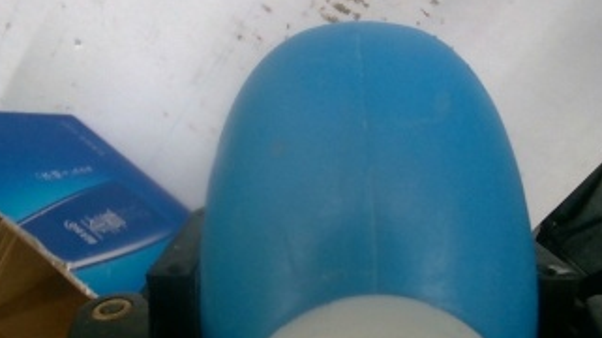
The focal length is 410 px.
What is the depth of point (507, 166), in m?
0.080
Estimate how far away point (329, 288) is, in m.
0.067
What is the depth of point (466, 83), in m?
0.083
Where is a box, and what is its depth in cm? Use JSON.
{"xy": [40, 224], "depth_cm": 23.5}
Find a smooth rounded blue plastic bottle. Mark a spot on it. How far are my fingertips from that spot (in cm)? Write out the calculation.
Where the fingertips would meet: pixel (337, 230), depth ≈ 11.4 cm
Smooth rounded blue plastic bottle: pixel (366, 201), depth ≈ 7.0 cm
Forward = object depth − fingertip depth = 7.0 − 11.4 = -4.4 cm
Right of the fingertips ≈ 0.1 cm
Down from the fingertips ≈ -0.8 cm
Total distance = √(forward² + right² + down²) = √((-4.4)² + 0.1² + (-0.8)²) = 4.5 cm
